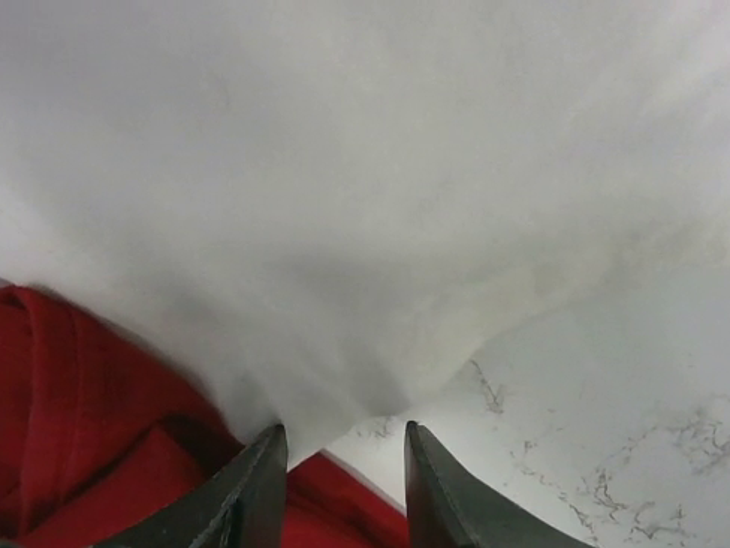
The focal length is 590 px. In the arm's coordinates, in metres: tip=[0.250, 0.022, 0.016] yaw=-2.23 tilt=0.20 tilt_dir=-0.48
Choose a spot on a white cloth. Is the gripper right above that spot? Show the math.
White cloth: at (313, 195)
Spot straight below the gripper: (344, 414)
Gap right in the image ~ -0.006 m
Gap up in the image ~ 0.061 m
Image right, in the arm's axes = (cos(yaw), sin(yaw)) = (cos(-2.23), sin(-2.23)) = (-0.612, -0.790)
Image up, in the arm's axes = (-sin(yaw), cos(yaw)) = (0.790, -0.612)
Move = gap right * image right + gap up * image up = -0.006 * (-0.612, -0.790) + 0.061 * (0.790, -0.612) = (0.052, -0.033) m
Target = tip + move = (0.250, 0.022) + (0.052, -0.033) = (0.302, -0.011) m
Distance to move = sqrt(0.052**2 + (-0.033)**2) = 0.062 m
Lined up (within 0.02 m)? 0.062 >= 0.02, so no
